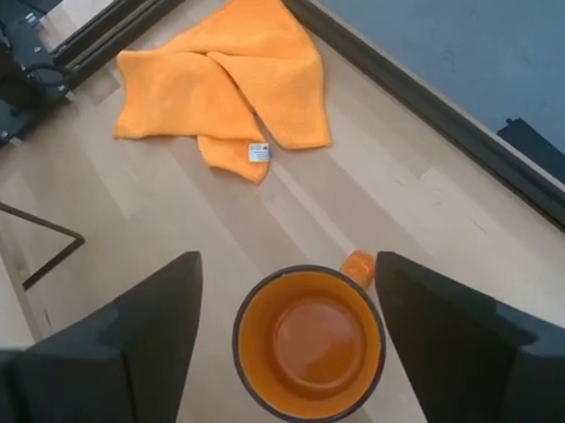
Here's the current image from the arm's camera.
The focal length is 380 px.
What's the distance to the orange mug from the camera position? Use cm. No need to be exact. -> 36
